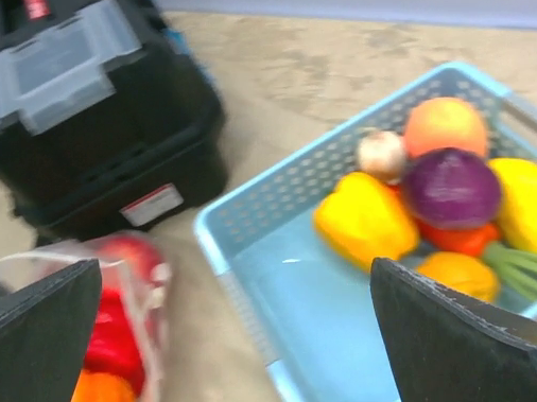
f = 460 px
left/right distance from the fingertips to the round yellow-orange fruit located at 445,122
right by 18.5 centimeters
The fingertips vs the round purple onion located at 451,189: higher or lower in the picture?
lower
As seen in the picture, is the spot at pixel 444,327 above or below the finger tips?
below
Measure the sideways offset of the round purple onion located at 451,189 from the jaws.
right by 16.4 centimeters
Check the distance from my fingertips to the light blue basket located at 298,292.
approximately 30.0 centimeters
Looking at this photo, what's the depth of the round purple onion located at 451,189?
approximately 34.6 centimeters
